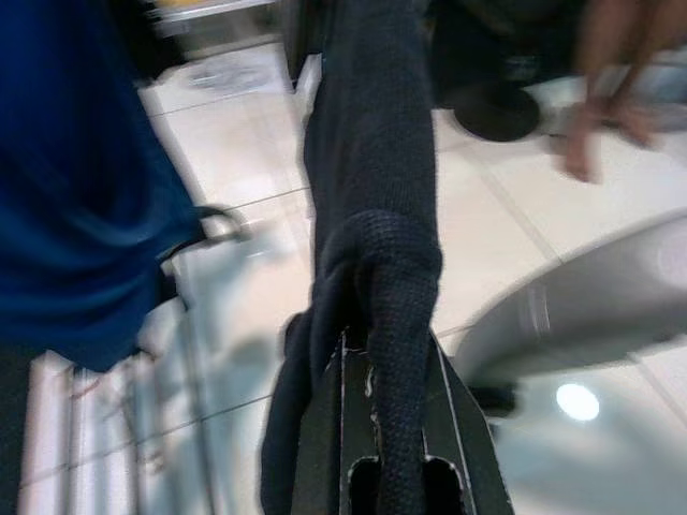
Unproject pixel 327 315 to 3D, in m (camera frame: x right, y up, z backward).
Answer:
(-0.004, -0.012, -0.088)

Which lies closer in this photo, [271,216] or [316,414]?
[316,414]

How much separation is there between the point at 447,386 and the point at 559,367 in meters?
0.39

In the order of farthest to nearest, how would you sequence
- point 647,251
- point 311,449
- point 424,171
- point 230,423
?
point 230,423 → point 647,251 → point 424,171 → point 311,449

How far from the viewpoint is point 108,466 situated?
30.96 inches

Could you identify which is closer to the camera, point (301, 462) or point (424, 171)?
point (301, 462)

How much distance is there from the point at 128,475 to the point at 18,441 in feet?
0.78

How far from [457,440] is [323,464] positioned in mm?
21

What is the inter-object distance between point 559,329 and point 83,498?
2.739 feet

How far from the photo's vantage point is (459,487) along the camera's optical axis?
0.06 m

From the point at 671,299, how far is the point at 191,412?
0.81 m

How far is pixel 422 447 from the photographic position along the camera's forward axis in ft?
0.21

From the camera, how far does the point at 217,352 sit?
0.92 meters

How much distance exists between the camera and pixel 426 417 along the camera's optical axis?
69 mm

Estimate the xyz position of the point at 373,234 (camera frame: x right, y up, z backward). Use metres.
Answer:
(0.005, 0.004, -0.080)

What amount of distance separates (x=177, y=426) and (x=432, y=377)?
88.3 centimetres

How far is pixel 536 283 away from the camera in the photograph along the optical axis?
403 mm

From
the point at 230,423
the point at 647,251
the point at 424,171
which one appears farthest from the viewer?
the point at 230,423

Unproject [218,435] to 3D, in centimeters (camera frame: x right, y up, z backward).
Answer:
(-24.3, -33.9, -82.3)

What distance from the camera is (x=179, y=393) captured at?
870 millimetres

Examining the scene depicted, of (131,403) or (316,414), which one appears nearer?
(316,414)

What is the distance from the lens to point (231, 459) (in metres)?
0.80

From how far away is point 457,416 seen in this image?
0.231ft
